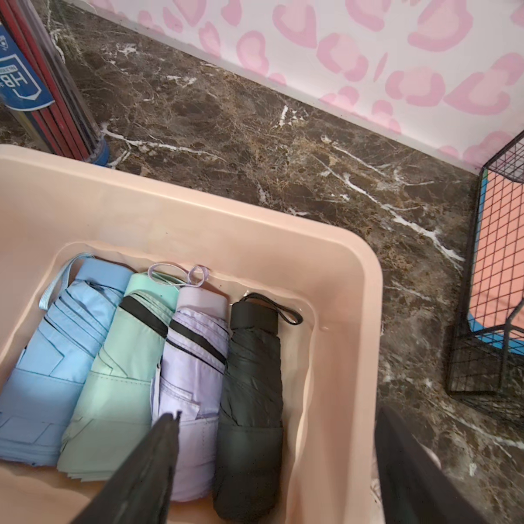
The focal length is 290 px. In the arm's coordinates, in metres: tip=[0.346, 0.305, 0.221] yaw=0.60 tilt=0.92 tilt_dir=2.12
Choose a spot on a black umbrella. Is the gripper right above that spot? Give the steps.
Black umbrella: pixel (248, 459)
Going straight down, the gripper lands at: (256, 424)
Offset right in the image ≈ -0.006 m
Offset up in the image ≈ -0.021 m
Image right, in the arm's axes = (cos(yaw), sin(yaw)) = (cos(0.60), sin(0.60)) = (0.825, 0.565)
Image up, in the arm's axes = (-sin(yaw), cos(yaw)) = (-0.565, 0.825)
Move = offset right · image right + offset up · image up = -0.006 · (0.825, 0.565) + (-0.021) · (-0.565, 0.825) = (0.007, -0.021) m
Target = tip + move = (0.346, 0.305) + (0.007, -0.021) = (0.353, 0.284) m
Length of the move = √(0.007² + (-0.021)²) = 0.022 m
Lined up (within 0.02 m)? 0.022 ≥ 0.02, so no
